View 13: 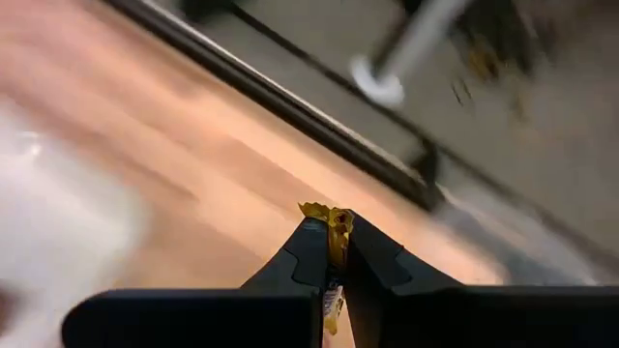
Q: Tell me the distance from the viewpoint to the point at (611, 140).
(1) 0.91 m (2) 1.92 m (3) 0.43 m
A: 2
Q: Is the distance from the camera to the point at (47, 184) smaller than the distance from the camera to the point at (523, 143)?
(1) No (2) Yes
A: 2
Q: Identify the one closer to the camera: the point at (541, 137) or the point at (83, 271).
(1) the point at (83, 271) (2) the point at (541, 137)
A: 1
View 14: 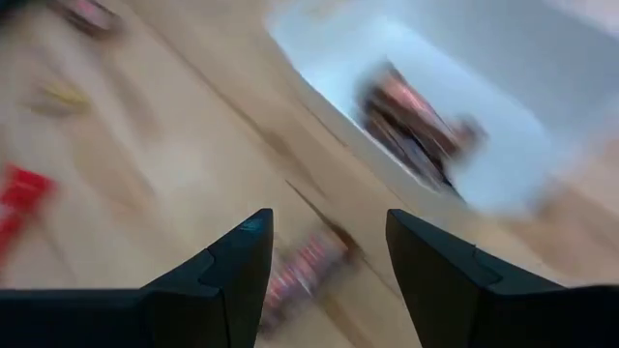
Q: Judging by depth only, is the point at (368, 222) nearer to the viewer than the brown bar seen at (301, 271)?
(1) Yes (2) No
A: 2
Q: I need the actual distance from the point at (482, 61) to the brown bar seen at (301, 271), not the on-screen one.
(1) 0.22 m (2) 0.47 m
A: 1
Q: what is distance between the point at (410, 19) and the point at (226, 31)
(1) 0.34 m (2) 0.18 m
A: 2
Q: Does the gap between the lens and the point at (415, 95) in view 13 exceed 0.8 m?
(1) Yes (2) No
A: 1
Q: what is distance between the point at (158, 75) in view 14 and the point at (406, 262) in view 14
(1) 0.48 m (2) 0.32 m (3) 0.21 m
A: 2
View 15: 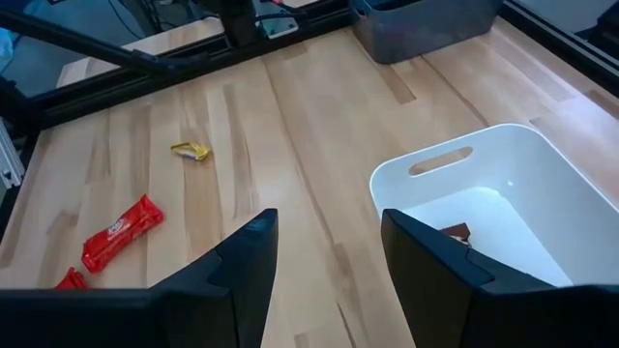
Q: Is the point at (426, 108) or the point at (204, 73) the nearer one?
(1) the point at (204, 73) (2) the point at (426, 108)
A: 2
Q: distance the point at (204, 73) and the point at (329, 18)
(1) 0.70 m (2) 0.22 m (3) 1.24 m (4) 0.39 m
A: 2
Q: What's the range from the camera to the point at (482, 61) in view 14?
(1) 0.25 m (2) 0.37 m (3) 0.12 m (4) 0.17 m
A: 1
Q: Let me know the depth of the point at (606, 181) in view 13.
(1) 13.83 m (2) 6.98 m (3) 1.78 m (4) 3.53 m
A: 3
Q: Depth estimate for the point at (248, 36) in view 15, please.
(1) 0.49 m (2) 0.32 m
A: 1
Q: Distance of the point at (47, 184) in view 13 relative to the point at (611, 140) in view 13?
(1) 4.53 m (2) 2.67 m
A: 2
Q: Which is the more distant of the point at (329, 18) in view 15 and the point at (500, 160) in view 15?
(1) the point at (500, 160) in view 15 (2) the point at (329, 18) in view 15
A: 2
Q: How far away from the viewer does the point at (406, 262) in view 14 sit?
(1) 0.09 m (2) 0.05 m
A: 1
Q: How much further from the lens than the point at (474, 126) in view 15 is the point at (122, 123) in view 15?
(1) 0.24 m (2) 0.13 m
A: 2
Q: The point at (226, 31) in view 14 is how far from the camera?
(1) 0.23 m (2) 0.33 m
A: 2
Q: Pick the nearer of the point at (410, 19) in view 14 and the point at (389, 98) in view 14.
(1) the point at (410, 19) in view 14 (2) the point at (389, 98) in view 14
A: 2
